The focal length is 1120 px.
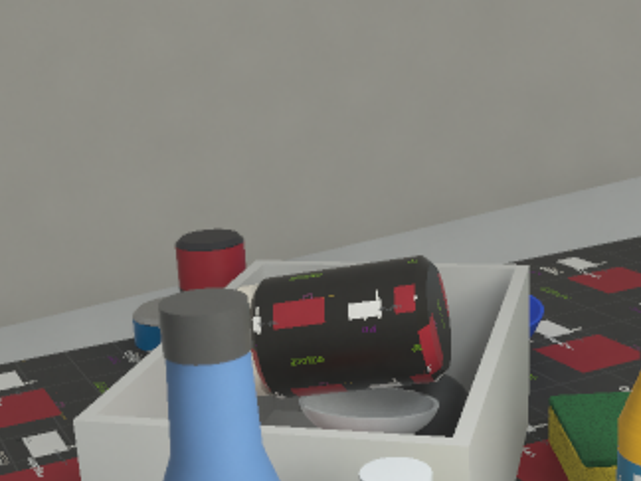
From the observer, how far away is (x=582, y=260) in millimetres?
1223

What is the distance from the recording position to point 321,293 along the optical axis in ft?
2.27

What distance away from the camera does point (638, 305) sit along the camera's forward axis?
1.06 m

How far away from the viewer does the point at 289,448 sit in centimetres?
53.2

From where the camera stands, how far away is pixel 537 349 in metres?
0.97

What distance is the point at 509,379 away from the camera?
675 mm

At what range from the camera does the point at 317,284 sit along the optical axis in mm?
699
